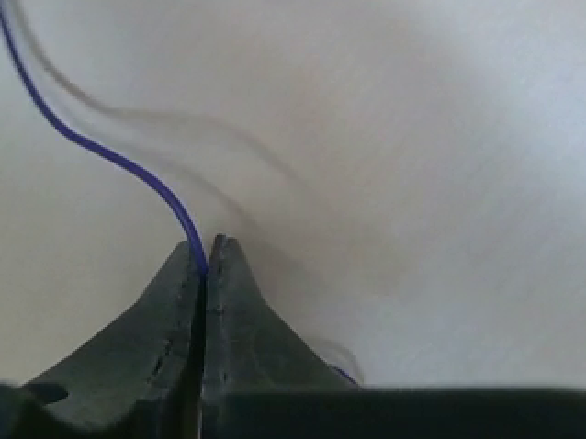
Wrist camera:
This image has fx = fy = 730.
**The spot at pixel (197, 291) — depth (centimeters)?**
Roughly 11.4 cm.

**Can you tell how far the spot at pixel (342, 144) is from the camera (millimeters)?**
It's about 153 mm away.

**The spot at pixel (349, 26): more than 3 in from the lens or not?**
yes

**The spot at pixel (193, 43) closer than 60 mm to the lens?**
no

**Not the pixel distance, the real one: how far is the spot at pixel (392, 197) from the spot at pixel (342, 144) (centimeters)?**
roughly 1.6 cm

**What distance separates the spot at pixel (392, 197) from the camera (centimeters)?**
Its depth is about 15.6 cm.

